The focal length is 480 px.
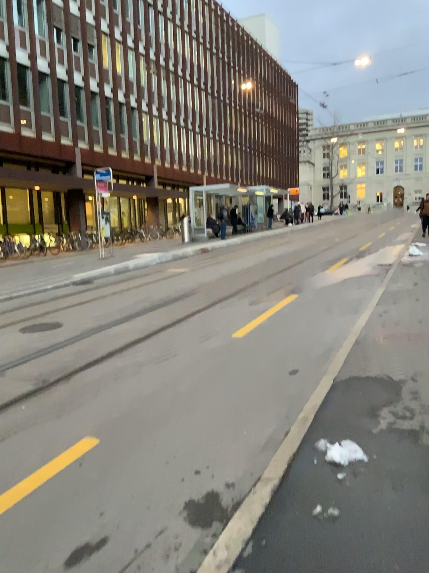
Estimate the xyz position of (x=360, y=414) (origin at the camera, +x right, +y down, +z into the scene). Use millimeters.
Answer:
(1078, 986, 3514)

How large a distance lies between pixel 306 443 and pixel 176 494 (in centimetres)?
93

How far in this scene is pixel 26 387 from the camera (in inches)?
183

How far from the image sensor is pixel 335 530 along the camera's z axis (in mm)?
2229

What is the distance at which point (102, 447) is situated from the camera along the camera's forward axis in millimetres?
3492

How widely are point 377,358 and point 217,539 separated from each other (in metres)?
2.94

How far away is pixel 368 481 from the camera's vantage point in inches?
104

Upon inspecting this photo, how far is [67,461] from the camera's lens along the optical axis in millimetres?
3258

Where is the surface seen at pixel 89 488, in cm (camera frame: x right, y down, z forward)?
(-77, 129, 295)

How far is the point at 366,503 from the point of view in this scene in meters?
2.44

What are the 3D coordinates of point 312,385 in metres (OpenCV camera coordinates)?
(0.89, 0.94, 4.29)

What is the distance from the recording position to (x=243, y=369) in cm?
484

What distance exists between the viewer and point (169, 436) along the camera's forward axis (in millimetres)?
3586

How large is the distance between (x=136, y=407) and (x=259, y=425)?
1155 millimetres

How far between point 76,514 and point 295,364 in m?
2.71

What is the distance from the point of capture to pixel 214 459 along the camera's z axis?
3205 mm
